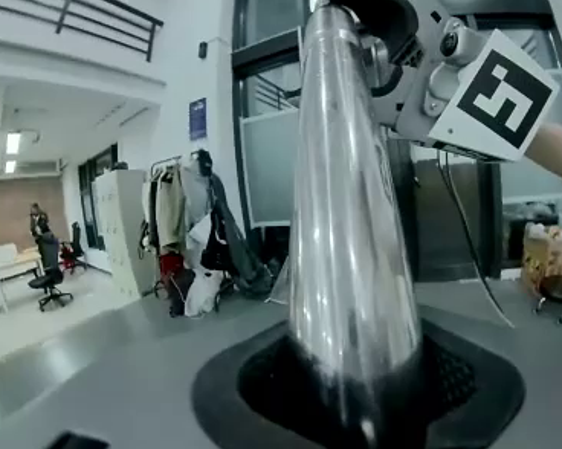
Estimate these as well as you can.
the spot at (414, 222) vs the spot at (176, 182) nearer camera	spot at (414, 222)
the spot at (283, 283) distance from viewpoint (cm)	221
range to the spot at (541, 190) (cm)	122
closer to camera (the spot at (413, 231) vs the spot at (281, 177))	spot at (413, 231)
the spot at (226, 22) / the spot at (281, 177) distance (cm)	212
